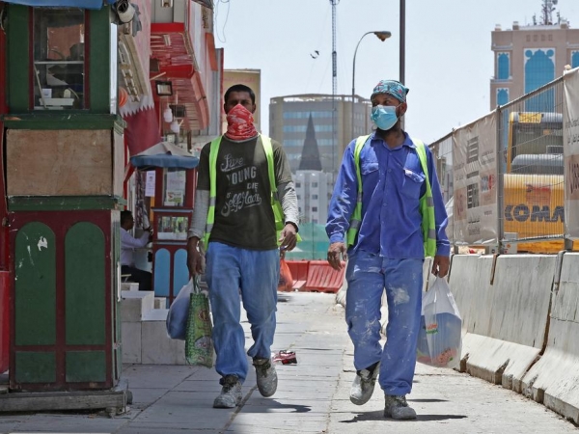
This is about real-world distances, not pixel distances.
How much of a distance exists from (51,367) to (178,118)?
25200mm

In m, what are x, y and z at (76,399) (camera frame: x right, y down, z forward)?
(-1.19, 1.02, 7.10)

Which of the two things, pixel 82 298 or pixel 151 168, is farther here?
pixel 151 168

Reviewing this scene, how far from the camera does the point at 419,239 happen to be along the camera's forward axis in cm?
775

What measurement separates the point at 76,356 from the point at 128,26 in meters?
6.57

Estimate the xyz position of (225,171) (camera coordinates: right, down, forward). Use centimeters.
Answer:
(-40, -29, 798)

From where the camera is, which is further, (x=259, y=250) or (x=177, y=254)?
(x=177, y=254)

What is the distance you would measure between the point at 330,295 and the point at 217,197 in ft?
86.3

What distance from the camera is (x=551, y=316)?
28.9 feet

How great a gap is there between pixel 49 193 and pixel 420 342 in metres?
2.53

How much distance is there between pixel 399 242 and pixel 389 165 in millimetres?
489

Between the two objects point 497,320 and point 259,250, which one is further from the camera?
point 497,320

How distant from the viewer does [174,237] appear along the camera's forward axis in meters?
18.9

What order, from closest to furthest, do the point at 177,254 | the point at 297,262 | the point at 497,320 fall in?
the point at 497,320
the point at 177,254
the point at 297,262

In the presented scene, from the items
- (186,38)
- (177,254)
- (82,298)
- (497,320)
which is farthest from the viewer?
(186,38)

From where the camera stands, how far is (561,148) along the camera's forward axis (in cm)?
921

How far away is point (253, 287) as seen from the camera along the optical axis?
7.94 metres

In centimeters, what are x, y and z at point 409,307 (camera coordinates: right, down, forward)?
(73, 55, 767)

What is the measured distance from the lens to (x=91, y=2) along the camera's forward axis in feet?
23.3

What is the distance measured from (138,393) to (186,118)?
26.5 metres

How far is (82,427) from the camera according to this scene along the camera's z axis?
21.9 feet

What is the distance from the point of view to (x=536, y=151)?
1007 centimetres

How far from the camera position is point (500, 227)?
1161cm
